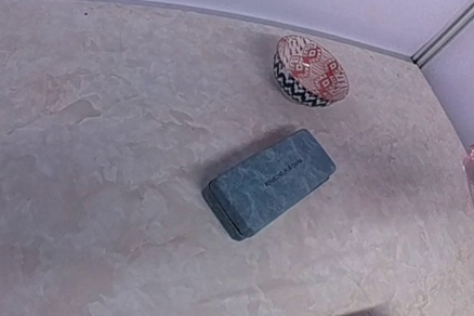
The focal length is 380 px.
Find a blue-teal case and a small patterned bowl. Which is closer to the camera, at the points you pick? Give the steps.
Blue-teal case: pixel (255, 191), depth ~ 37.6 cm
Small patterned bowl: pixel (301, 57), depth ~ 53.4 cm
Comparison: 37.6 < 53.4
Closer: blue-teal case
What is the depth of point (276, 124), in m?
0.486
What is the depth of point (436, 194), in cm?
57.8
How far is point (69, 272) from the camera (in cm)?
29.9
